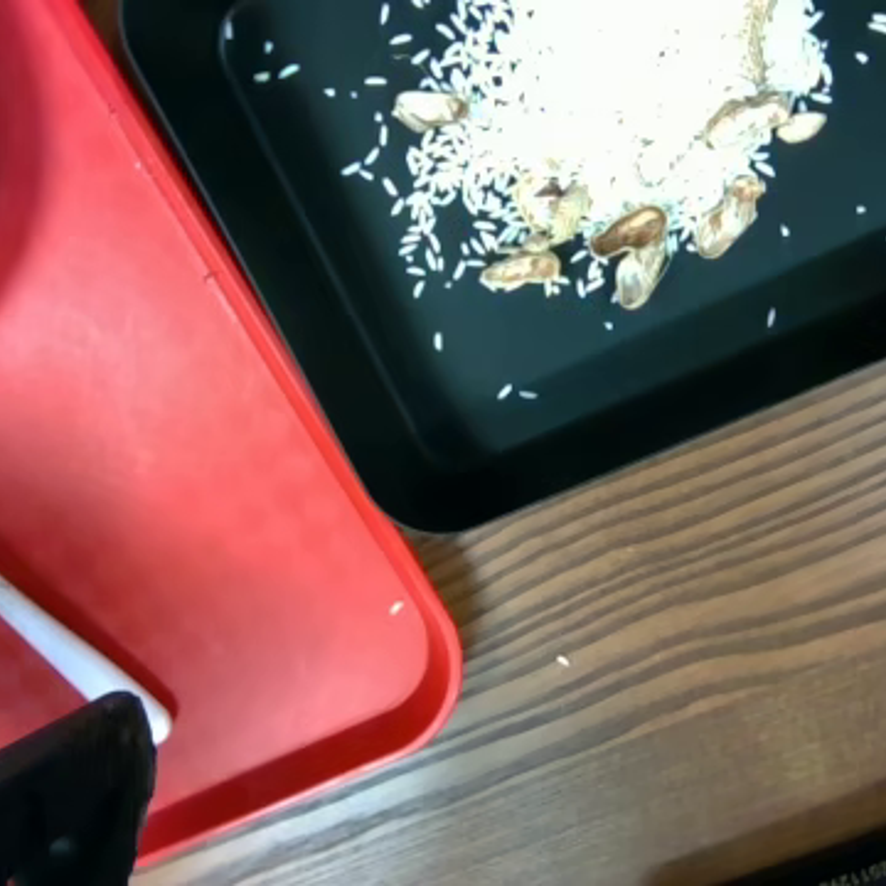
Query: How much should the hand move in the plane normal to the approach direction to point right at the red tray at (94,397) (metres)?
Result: 0.161 metres left; 0.034 metres down.
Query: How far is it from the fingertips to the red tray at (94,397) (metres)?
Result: 0.256 metres.
